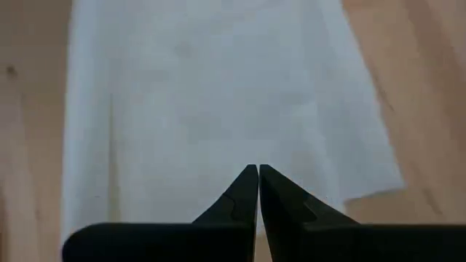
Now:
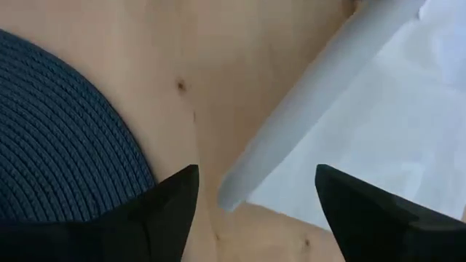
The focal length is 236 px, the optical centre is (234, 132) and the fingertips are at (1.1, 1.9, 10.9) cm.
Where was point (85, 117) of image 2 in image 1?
out of view
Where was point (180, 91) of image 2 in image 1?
[11, 76]
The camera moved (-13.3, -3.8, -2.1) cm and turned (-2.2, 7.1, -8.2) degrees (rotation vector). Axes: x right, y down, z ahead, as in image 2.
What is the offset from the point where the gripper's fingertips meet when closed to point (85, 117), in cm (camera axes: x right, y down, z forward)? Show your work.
Same point in image 1: out of view, so can't triangulate
Estimated depth ≈ 15.3 cm
Right of the camera = (x − centre x) × depth / focal length = (85 − 234) × 15.3 / 236 = -9.7 cm
Down from the camera = (y − centre y) × depth / focal length = (117 − 132) × 15.3 / 236 = -1.0 cm
From the fingertips = (right, down, depth) − fingertips = (-9.7, -1.0, 15.3) − (1.1, 1.9, 10.9) = (-10.8, -2.9, 4.4) cm
Is that point where the fingertips would close? no
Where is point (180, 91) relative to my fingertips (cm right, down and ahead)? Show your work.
Same point in image 1: (11, 76)
Lens distortion: small
With the camera's turn undone = (11, 76) rotated by (2.2, -7.1, 8.2) degrees = (-42, 19)
Parallax in x = -42 − 180 = -222 px
Pixels from centre = -42 − 234 = -276 px
Depth = (focal length × move right − pixels from centre × move ahead) / parallax = (236 × (-13.3) − (-276) × (-2.1)) / (-222) = (-3138.8 − 579.6) / (-222) = -3718.4 / (-222) = 16.7 cm
Right of the camera = (x − centre x) × depth / focal length = (180 − 234) × 16.7 / 236 = -3.8 cm
Down from the camera = (y − centre y) × depth / focal length = (91 − 132) × 16.7 / 236 = -2.9 cm
From the fingertips = (right, down, depth) − fingertips = (-3.8, -2.9, 16.7) − (1.1, 1.9, 10.9) = (-4.9, -4.8, 5.8) cm
Is that point where the fingertips would close? no
